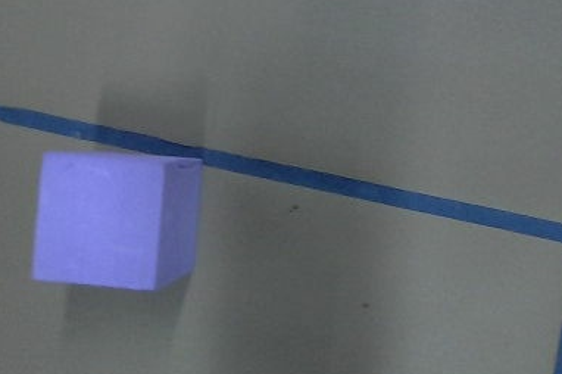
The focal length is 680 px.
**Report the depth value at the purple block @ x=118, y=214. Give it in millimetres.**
It's roughly 315 mm from the lens.

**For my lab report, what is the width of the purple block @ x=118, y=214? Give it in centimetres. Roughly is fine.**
I'd say 8 cm.

